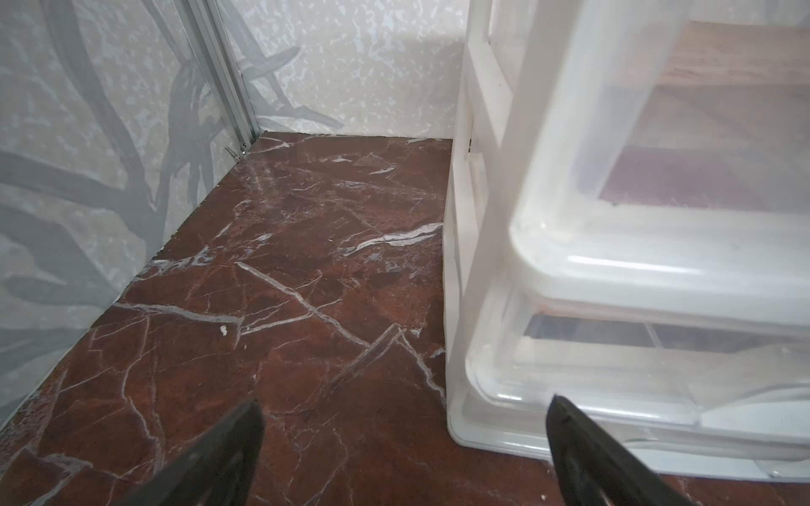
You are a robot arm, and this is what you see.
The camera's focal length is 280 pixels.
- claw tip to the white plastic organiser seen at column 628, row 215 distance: 0.083 metres
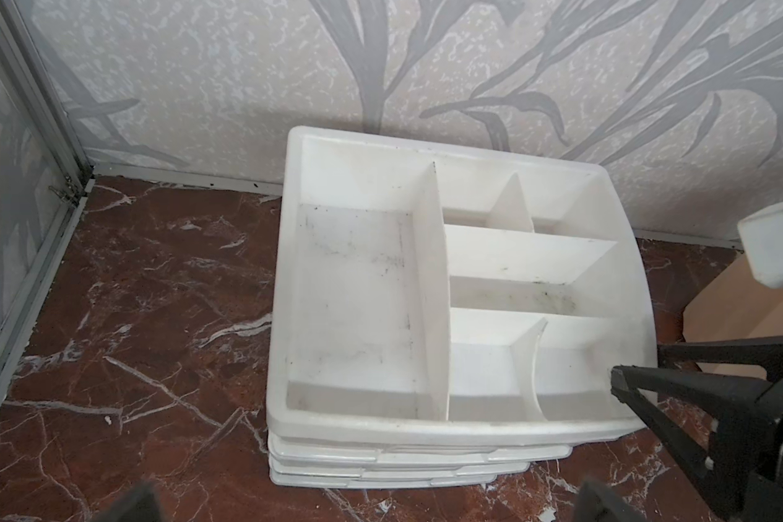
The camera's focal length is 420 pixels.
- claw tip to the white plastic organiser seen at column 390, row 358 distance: 0.177 metres
